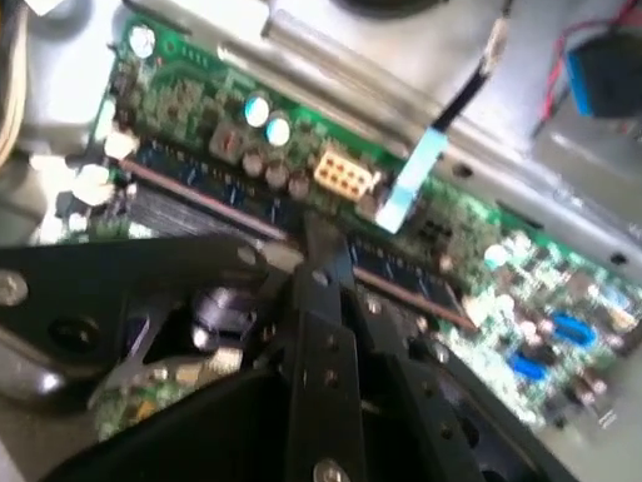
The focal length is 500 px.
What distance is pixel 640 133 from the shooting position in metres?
0.147

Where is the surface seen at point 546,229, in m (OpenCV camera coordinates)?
(0.094, -0.005, 0.211)

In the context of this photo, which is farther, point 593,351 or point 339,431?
point 593,351

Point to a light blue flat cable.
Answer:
(412, 178)

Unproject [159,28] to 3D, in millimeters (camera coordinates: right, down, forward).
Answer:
(-53, -70, 162)

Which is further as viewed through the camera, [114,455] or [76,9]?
[76,9]

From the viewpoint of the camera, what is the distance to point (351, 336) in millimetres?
98

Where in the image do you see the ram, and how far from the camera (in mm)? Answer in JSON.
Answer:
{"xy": [399, 278], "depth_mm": 183}

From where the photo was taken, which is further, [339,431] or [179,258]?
[179,258]

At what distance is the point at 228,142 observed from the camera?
17.1 centimetres

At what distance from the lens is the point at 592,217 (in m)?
0.211

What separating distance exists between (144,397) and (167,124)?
13.1 centimetres

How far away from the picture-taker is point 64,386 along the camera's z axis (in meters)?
0.062

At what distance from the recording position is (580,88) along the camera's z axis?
0.153 metres

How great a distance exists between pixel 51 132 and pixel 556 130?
0.612 ft

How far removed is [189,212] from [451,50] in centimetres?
11.2

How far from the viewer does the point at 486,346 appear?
0.227 meters

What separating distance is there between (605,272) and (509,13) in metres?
0.113

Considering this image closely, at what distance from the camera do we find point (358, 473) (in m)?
0.065
